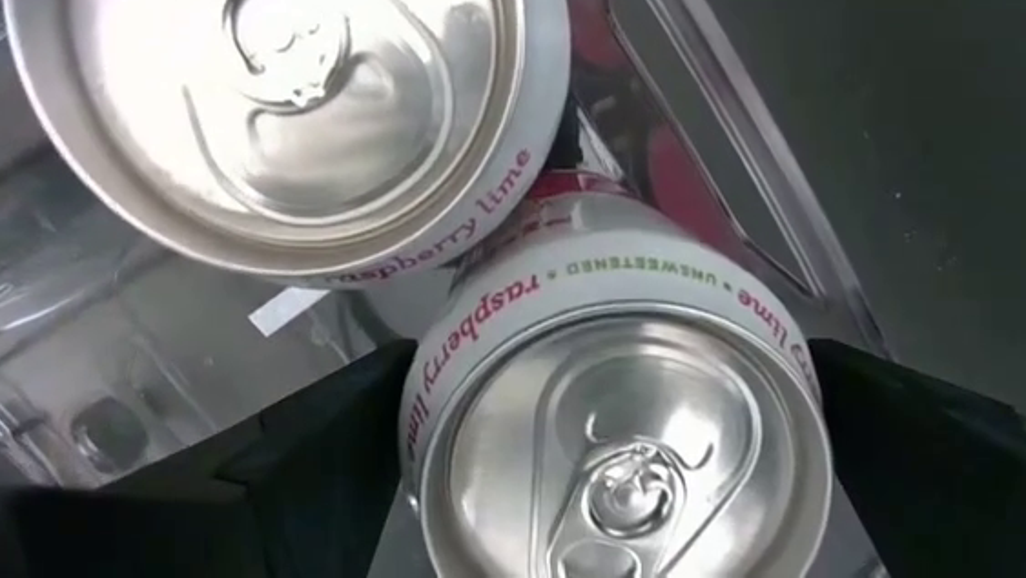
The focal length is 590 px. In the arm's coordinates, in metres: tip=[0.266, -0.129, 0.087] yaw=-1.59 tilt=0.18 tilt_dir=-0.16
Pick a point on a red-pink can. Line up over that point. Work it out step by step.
Red-pink can: pixel (620, 451)
Spot straight below the gripper: (613, 353)
Offset right in the image ≈ -0.001 m
Offset up in the image ≈ -0.007 m
Image right, in the arm's axes = (cos(yaw), sin(yaw)) = (cos(-1.59), sin(-1.59)) = (-0.019, -1.000)
Image up, in the arm's axes = (-sin(yaw), cos(yaw)) = (1.000, -0.019)
Move = offset right · image right + offset up · image up = -0.001 · (-0.019, -1.000) + (-0.007) · (1.000, -0.019) = (-0.007, 0.001) m
New position = tip + move = (0.266, -0.129) + (-0.007, 0.001) = (0.259, -0.128) m
Distance to move = √((-0.007)² + 0.001²) = 0.007 m
Lined up already (within 0.02 m)? 0.007 < 0.02, so yes
